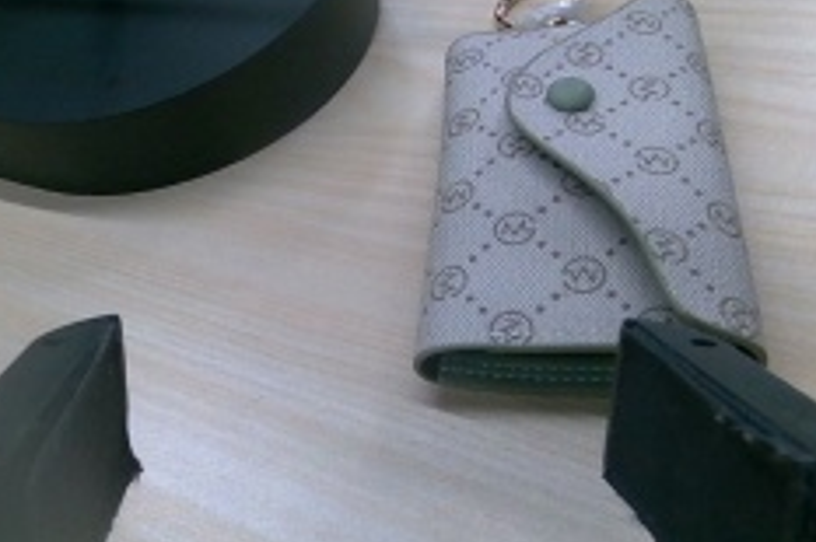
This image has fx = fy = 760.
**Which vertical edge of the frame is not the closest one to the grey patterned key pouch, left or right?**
left

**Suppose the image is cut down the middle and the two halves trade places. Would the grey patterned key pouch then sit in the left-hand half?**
yes

